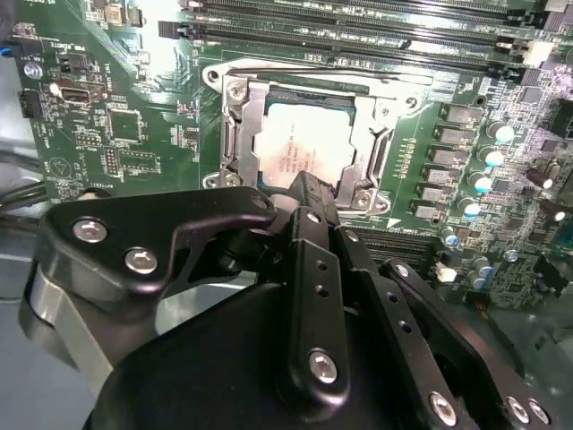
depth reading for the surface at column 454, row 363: 4 in.
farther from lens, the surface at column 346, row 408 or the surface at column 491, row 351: The surface at column 491, row 351.
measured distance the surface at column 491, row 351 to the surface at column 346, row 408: 2 in.
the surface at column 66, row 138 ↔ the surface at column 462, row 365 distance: 8 in.
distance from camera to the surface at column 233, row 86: 6 in.
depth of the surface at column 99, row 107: 7 in.
